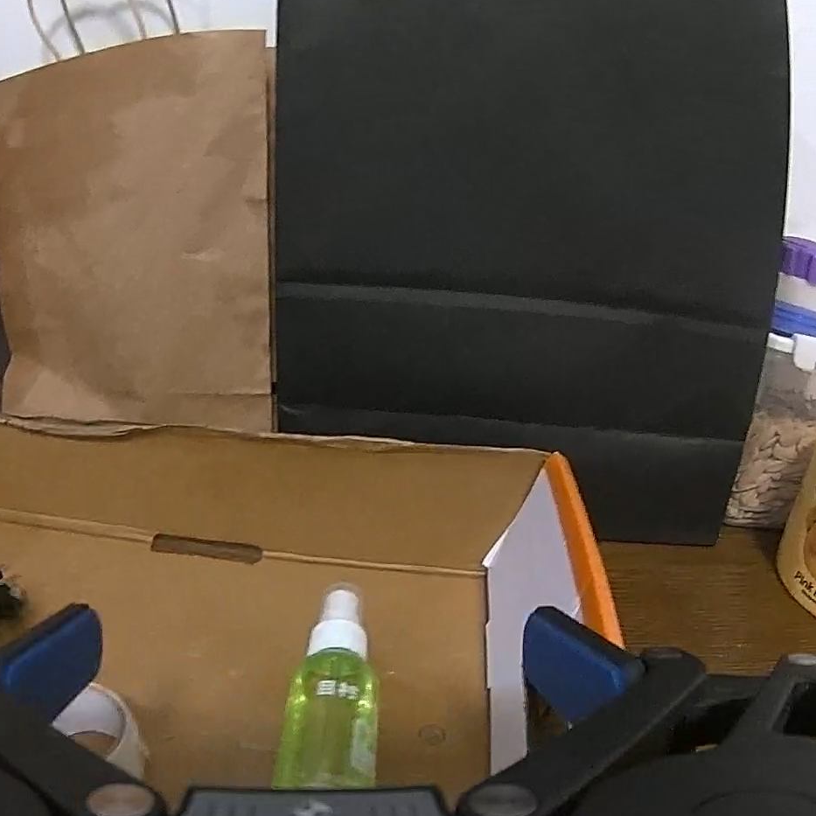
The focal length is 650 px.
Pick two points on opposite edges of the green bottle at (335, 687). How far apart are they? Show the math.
True span ~ 3.0 cm
Edge pixels: (290, 686), (377, 689)
Apparent span = sqrt((377 - 290)**2 + (689 - 686)**2) = 87 px
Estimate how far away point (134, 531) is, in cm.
33.4
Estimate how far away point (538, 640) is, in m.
0.126
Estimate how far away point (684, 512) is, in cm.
31.5
